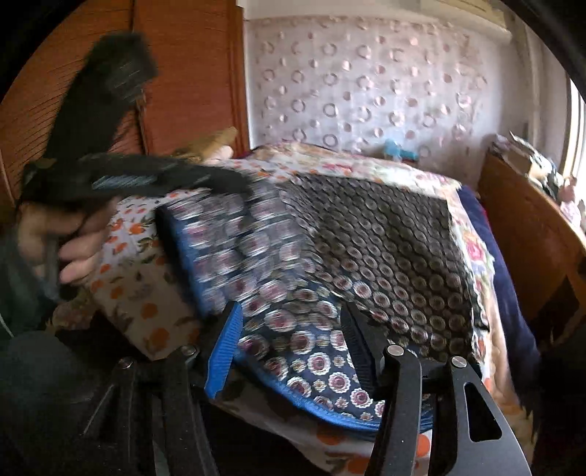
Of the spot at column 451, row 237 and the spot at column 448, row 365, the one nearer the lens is the spot at column 448, row 365.
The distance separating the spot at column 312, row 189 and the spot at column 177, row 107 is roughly 37.4 inches.
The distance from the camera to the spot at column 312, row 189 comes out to 15.6 inches.
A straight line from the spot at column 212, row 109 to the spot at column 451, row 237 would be 51.8 inches long.
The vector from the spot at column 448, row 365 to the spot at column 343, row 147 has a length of 89.0 inches.
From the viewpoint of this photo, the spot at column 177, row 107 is 33.4 inches away.
